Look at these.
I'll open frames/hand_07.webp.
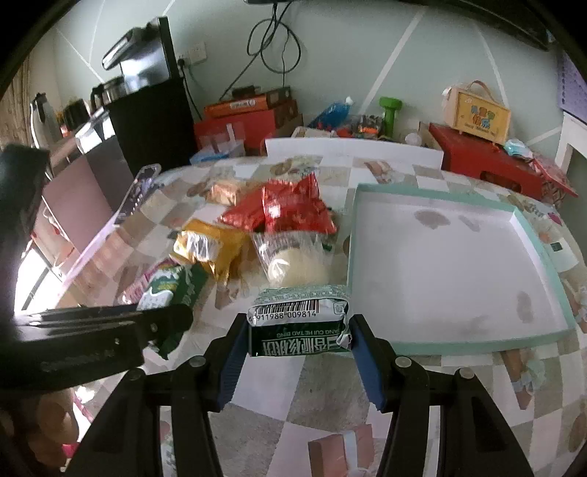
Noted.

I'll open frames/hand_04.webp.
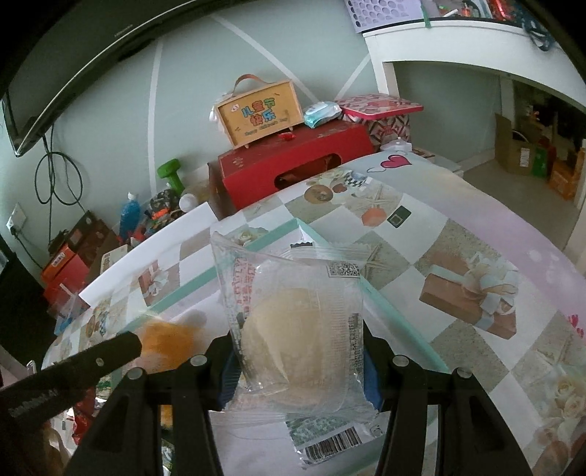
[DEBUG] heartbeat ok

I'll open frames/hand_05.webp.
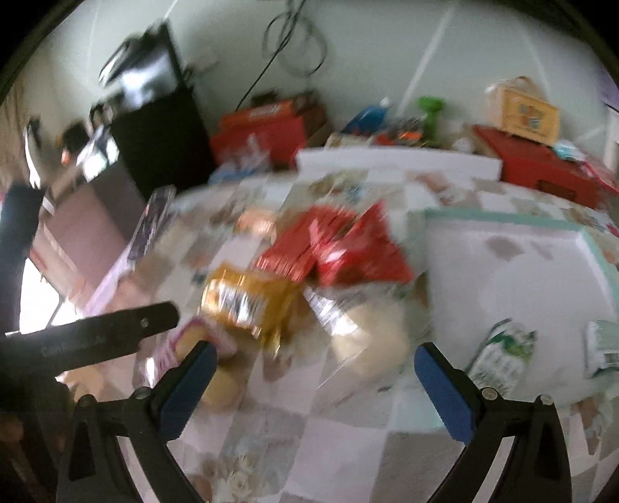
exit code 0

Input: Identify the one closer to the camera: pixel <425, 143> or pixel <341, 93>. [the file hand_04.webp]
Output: Pixel <341, 93>
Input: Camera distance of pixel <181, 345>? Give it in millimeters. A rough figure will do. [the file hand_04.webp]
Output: 154 mm
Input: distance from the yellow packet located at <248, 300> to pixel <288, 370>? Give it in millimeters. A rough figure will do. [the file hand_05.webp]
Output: 68 mm
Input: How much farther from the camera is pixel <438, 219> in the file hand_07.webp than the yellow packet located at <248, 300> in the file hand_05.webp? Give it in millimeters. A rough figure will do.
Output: 81 mm
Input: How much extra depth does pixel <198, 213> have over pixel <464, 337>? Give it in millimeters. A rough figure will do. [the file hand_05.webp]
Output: 217 mm
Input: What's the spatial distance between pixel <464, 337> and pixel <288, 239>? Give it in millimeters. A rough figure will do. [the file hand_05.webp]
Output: 196 mm
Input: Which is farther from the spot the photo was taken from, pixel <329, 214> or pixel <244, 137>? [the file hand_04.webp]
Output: Pixel <244, 137>
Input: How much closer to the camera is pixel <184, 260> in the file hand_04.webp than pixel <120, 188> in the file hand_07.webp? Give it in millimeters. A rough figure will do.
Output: 286 mm
